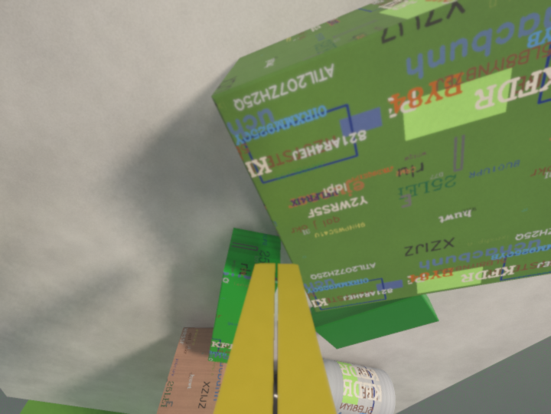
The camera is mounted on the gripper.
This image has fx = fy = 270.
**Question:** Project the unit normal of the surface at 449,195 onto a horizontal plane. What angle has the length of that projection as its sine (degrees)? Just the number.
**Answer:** 0

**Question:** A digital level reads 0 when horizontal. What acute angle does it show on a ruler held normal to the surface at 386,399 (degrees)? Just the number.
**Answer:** 29

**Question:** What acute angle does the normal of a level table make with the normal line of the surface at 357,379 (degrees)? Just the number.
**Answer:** 89

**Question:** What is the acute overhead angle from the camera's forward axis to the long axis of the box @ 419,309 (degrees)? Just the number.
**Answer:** 52

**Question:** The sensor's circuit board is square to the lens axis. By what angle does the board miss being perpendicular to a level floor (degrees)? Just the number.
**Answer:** 52

